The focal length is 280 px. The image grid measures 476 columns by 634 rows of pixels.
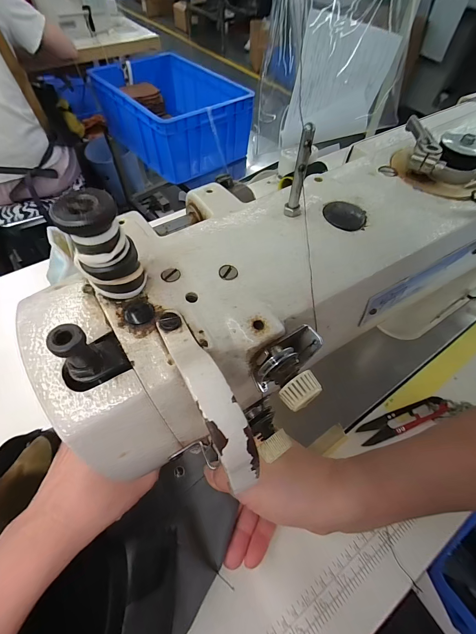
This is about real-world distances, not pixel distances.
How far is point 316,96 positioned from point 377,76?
118 millimetres

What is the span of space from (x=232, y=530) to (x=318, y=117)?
1.981 feet

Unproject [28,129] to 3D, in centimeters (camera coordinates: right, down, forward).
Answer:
(-63.9, -57.3, 86.4)

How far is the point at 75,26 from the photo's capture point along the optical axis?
3.790ft

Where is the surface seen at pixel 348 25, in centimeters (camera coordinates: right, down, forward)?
(16.7, -44.2, 42.8)

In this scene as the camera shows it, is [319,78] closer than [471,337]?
No

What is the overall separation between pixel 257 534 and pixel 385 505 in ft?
0.355

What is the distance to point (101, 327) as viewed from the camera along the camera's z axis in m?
0.102

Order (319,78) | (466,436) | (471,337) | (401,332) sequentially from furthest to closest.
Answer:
(319,78)
(471,337)
(401,332)
(466,436)

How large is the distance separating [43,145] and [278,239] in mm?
1158

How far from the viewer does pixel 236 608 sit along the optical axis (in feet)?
0.730

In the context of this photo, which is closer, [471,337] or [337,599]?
[337,599]

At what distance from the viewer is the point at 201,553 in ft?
0.692

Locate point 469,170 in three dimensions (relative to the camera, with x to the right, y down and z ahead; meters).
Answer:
(0.128, -0.081, 0.155)

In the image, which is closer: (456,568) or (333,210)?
(333,210)

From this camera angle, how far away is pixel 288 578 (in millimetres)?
232

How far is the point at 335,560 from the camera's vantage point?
0.240 metres

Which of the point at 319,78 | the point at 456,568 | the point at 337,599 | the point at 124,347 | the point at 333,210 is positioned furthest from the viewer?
the point at 456,568

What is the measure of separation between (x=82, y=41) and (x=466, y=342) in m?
1.742

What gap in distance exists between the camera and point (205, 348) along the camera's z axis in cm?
9.9

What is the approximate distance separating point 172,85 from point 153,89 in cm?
14.7

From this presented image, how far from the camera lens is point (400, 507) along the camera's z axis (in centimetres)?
18.5

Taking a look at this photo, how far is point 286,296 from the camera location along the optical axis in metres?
0.115
